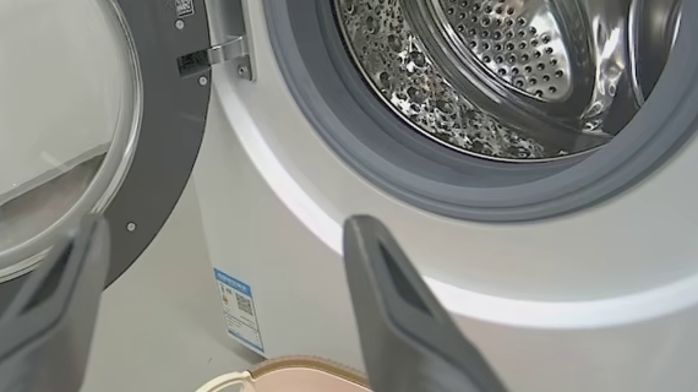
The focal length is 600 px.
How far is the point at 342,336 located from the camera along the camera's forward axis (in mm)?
578

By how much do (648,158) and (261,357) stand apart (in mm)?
504

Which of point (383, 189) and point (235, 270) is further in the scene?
point (235, 270)

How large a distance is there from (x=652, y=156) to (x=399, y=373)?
1.056 feet

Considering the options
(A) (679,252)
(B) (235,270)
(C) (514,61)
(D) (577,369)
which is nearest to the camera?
(A) (679,252)

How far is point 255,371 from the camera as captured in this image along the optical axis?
526 mm

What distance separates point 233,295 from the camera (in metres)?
0.673

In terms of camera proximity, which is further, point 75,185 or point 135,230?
point 135,230

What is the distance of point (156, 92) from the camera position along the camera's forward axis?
17.51 inches

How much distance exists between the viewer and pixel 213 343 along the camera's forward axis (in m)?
0.757

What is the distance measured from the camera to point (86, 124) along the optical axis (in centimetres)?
39.0

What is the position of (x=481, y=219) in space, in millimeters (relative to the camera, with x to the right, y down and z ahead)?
(86, 16, 449)

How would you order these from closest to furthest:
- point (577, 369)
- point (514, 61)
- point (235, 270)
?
1. point (577, 369)
2. point (235, 270)
3. point (514, 61)

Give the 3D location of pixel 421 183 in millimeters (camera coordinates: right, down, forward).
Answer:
(49, -10, 467)

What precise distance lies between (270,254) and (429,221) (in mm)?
175

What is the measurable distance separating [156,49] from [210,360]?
432mm

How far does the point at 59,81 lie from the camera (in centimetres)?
36.3

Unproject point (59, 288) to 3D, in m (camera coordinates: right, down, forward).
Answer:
(-0.040, 0.013, 0.078)

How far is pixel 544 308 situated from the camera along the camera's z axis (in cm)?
44.5

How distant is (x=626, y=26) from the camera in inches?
26.12

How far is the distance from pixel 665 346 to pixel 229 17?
36.2 cm

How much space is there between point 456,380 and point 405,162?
1.352 feet

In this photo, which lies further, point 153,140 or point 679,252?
point 153,140
